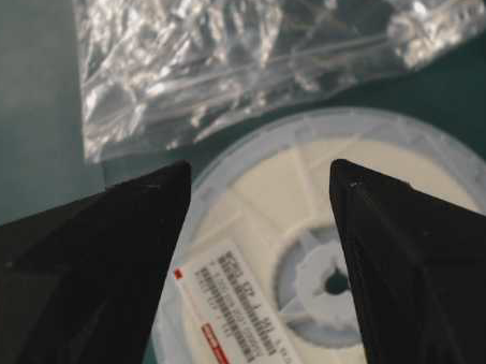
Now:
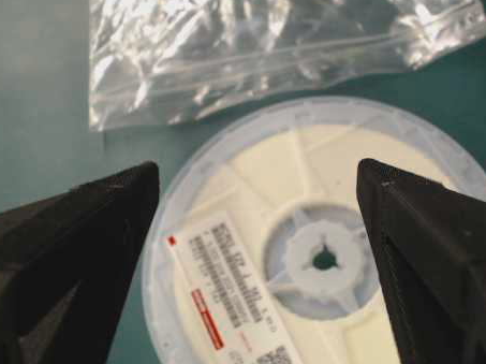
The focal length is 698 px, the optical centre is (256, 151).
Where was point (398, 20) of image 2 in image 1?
[394, 19]
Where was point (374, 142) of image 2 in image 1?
[376, 151]
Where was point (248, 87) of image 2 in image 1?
[245, 104]
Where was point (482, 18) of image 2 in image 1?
[482, 9]
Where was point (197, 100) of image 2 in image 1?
[194, 122]
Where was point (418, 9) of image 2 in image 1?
[414, 4]
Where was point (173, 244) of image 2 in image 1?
[179, 277]
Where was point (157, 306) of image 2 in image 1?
[168, 345]
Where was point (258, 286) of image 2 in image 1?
[269, 316]
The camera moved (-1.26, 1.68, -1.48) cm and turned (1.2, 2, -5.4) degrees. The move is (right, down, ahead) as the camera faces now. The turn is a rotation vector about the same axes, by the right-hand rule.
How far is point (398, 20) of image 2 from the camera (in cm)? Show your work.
Match in image 1: (394, 19)
Lens distortion: small
Corrected for the turn = (394, 19) rotated by (-1.2, -2, 5.4) degrees = (379, 47)
Parallax in y = 47 - 20 = 27 px
Pixels from centre = 47 - 151 = -104 px
Depth = (focal length × move down - pixels from centre × move ahead) / parallax = (698 × 1.68 - (-104) × (-1.48)) / 27 = (1172.64 - 153.92) / 27 = 1018.72 / 27 = 37.7 cm
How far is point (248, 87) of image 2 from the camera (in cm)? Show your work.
Match in image 1: (245, 104)
Lens distortion: small
Corrected for the turn = (245, 104) rotated by (-1.2, -2, 5.4) degrees = (224, 117)
Parallax in y = 117 - 87 = 30 px
Pixels from centre = 117 - 151 = -34 px
Depth = (focal length × move down - pixels from centre × move ahead) / parallax = (698 × 1.68 - (-34) × (-1.48)) / 30 = (1172.64 - 50.32) / 30 = 1122.32 / 30 = 37.4 cm
